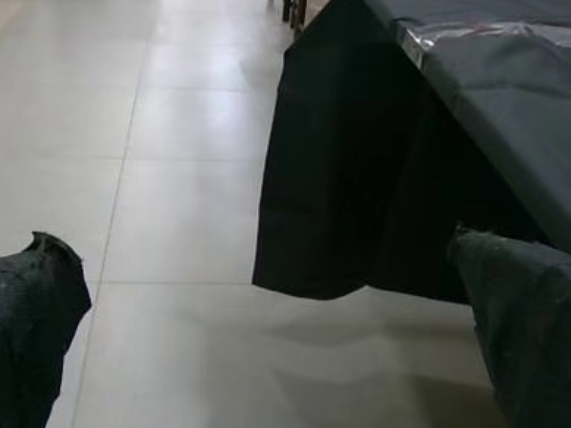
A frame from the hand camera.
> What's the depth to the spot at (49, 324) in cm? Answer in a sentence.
The depth is 9cm.
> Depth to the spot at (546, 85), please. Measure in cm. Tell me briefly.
Roughly 44cm from the viewpoint.
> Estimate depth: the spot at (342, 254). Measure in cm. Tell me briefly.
About 96cm.
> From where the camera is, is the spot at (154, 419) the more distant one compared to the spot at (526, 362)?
yes
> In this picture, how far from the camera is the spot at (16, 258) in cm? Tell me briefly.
Estimated at 9cm.
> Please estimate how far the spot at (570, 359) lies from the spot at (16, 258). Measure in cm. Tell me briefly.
Approximately 8cm.
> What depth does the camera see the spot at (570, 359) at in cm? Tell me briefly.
Somewhere near 8cm.
